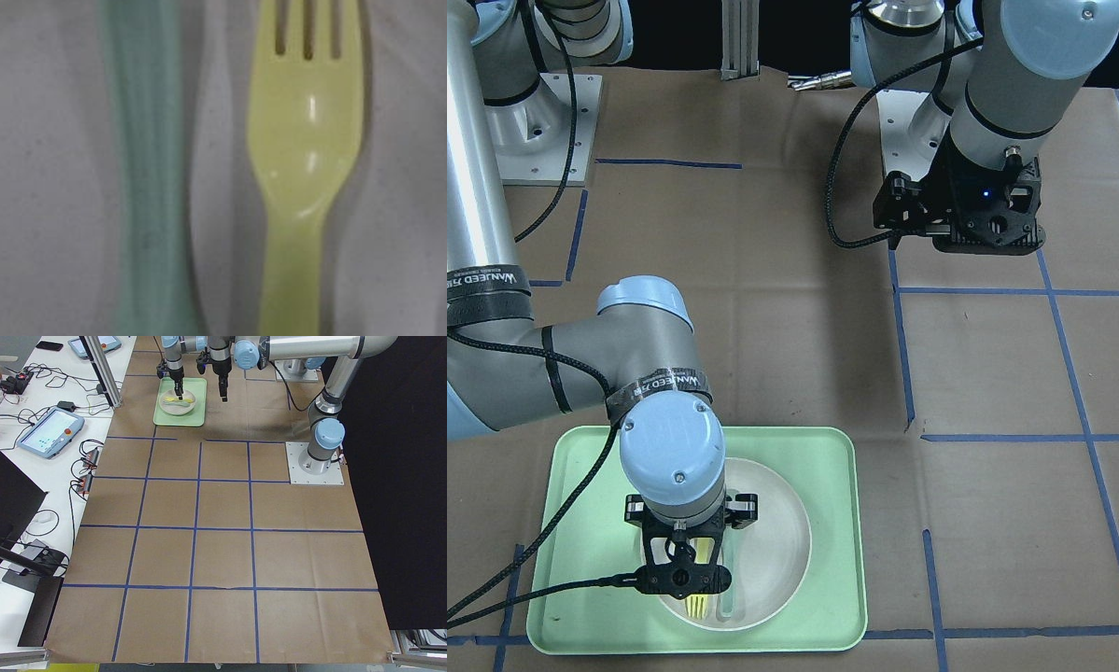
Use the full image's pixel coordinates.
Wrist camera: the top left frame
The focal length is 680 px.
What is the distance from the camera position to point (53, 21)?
151mm

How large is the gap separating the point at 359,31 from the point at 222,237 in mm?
56

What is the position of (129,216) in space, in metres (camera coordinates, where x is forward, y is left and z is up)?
(0.157, 0.021, -0.011)

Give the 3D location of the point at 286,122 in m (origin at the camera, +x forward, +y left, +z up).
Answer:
(0.146, -0.014, 0.010)

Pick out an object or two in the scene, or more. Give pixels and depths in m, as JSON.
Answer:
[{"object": "spoon", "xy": [144, 212], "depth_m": 0.156}, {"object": "fork", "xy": [306, 156], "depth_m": 0.146}]

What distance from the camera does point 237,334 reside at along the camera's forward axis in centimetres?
16.4

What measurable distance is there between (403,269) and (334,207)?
0.074ft

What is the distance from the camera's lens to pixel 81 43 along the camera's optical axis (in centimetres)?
15.3

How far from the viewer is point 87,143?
0.515 ft

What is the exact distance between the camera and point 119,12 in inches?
5.77

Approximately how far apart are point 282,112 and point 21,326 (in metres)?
0.081

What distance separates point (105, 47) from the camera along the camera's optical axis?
0.492 ft

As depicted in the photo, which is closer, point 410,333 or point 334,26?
point 334,26

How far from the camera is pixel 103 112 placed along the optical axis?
156 mm

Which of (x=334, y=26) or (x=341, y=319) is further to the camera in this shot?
(x=341, y=319)

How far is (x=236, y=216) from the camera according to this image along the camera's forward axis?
15.8cm
